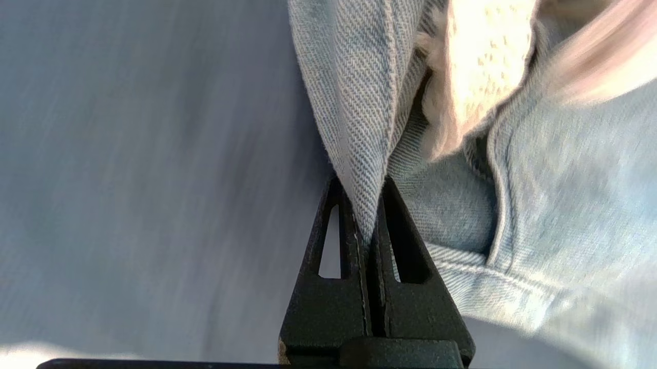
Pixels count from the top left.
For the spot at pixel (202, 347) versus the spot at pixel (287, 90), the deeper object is the spot at pixel (202, 347).
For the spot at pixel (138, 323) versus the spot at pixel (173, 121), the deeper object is the spot at pixel (138, 323).
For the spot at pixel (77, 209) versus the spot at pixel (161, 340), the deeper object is the spot at pixel (161, 340).
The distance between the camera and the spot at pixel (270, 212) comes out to 134 millimetres.
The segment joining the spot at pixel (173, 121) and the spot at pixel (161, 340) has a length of 99 millimetres.
